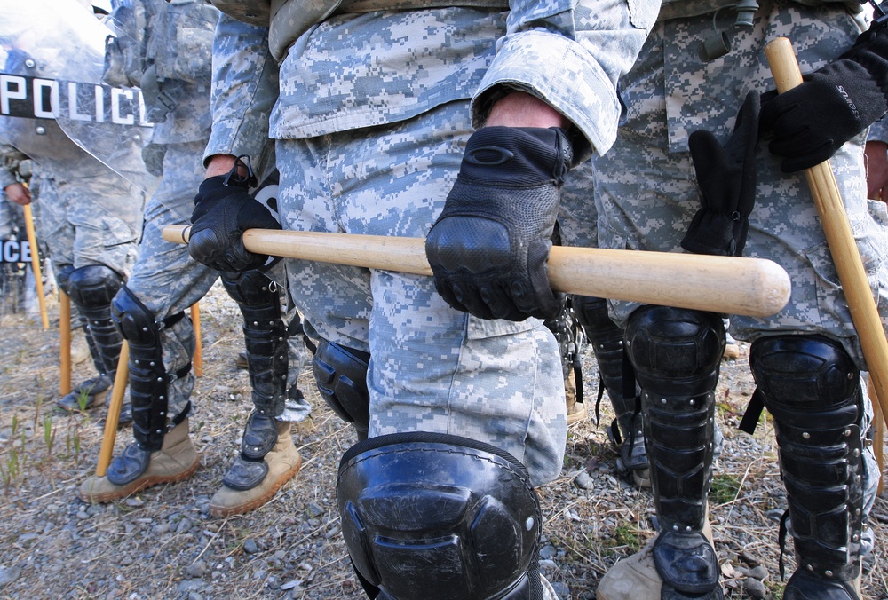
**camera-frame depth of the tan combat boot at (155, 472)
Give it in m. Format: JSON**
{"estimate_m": 1.73}

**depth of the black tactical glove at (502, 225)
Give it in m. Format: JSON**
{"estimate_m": 0.77}

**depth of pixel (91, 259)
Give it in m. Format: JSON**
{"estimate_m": 2.24}

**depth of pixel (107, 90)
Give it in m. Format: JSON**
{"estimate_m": 1.99}

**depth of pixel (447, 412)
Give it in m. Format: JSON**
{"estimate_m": 0.87}

